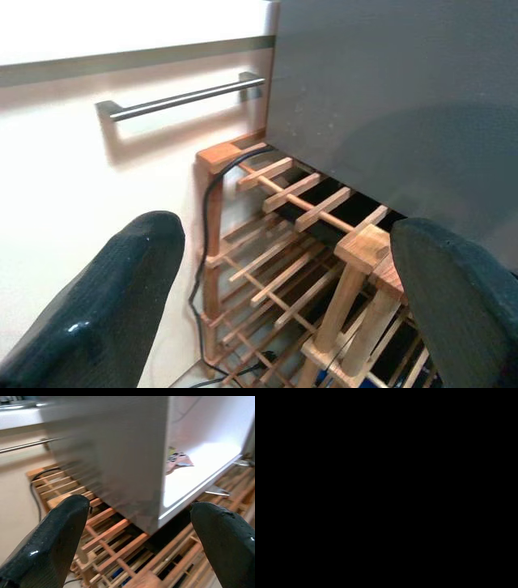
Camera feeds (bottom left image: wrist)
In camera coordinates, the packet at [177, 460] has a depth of 0.376 m.
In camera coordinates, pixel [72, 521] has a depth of 0.074 m.
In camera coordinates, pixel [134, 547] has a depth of 0.263 m.
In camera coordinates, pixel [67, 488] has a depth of 0.421 m.
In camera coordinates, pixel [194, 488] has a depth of 0.313 m.
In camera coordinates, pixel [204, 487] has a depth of 0.338 m.
